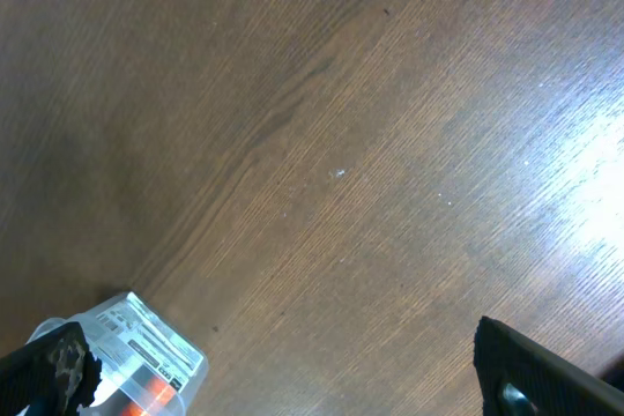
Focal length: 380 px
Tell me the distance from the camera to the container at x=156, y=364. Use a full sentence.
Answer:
The camera sees the container at a depth of 29.6cm.
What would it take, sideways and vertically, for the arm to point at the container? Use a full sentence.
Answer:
Before approaching the container, the arm must first move 8.9cm to the left and 16.6cm down.
